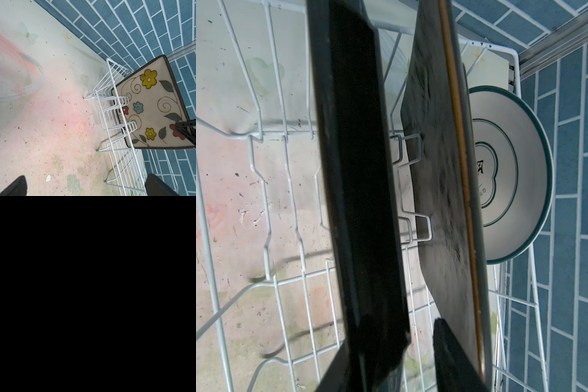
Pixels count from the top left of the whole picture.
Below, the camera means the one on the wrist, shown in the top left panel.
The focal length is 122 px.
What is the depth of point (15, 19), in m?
0.262
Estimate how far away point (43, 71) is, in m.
0.282
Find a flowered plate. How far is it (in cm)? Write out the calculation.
Pixel: (151, 103)
Edges: (125, 117), (182, 99)
Size in the image = √((182 − 125)² + (117 − 99)²) = 60 px
Physical size ≈ 16.7 cm
Distance = focal length × physical size ÷ size in the image = 122 × 16.7 ÷ 60 = 34.0 cm
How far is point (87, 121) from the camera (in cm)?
35.3
